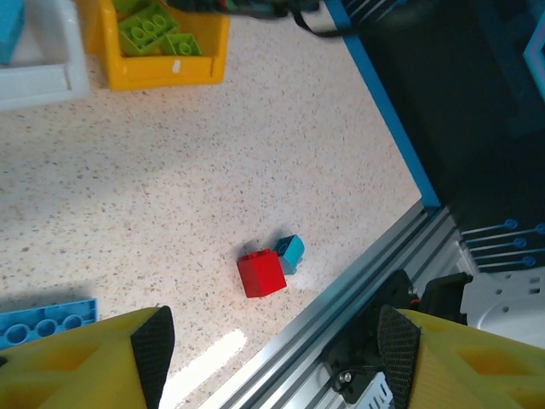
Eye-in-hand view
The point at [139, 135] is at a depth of 12.7 in.
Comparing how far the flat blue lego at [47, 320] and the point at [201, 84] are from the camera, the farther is the point at [201, 84].
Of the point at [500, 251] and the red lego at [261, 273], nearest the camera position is the red lego at [261, 273].
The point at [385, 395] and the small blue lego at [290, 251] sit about 9.4 in from each other.
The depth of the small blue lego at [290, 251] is 14.0 in.
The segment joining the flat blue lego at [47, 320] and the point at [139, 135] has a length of 7.0 in.
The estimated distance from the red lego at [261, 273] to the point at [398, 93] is 18.5 in.
